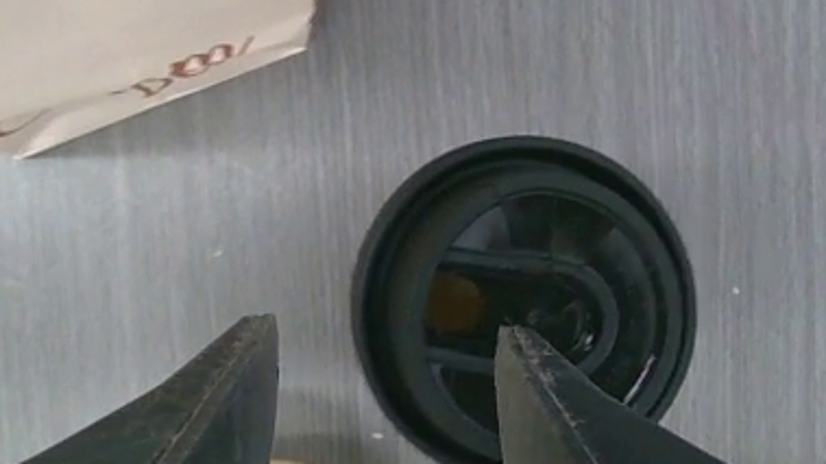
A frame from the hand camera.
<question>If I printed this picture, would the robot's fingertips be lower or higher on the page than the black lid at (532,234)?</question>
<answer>Lower.</answer>
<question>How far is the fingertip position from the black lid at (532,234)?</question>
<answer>0.07 metres.</answer>
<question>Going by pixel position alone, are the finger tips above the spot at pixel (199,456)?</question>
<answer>Yes.</answer>
